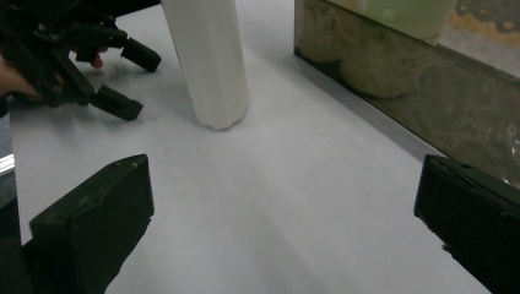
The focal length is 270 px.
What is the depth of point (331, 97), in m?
0.270
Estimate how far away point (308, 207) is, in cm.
19.6
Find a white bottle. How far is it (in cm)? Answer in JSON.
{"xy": [202, 21], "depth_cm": 18.1}
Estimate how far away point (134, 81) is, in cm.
31.3
